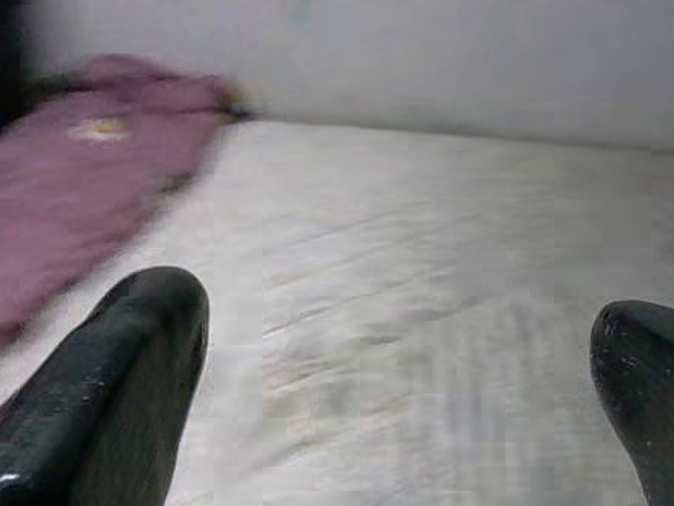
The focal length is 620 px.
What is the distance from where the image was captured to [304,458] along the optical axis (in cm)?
59.9

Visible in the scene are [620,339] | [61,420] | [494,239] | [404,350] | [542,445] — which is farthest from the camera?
[494,239]

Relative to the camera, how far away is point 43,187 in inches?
42.99

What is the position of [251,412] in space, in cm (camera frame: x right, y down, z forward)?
(-9.1, 16.9, 65.3)

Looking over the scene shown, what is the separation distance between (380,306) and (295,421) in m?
0.238

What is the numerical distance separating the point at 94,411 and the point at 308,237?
36.60 inches

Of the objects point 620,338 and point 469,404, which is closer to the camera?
point 620,338

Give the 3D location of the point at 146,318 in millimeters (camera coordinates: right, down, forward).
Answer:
(-24, 8, 80)

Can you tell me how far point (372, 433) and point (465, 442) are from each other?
3.73 inches

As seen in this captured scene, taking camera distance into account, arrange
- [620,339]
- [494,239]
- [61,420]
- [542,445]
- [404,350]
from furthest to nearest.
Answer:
[494,239], [404,350], [542,445], [620,339], [61,420]

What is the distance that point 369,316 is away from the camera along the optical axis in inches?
31.80

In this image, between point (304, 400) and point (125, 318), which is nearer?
point (125, 318)

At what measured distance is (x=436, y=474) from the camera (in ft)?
1.907

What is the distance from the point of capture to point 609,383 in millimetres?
95

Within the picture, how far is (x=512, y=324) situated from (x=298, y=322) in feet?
0.920

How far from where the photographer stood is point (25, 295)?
0.795 meters

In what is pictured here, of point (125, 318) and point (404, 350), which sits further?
point (404, 350)

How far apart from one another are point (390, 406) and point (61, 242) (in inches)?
22.07

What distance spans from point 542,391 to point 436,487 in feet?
0.644

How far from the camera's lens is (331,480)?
575 mm

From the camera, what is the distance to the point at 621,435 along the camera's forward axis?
91 millimetres

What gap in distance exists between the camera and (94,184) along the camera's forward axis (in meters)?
1.104

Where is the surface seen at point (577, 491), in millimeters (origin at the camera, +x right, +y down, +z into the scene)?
(227, 225, 565)
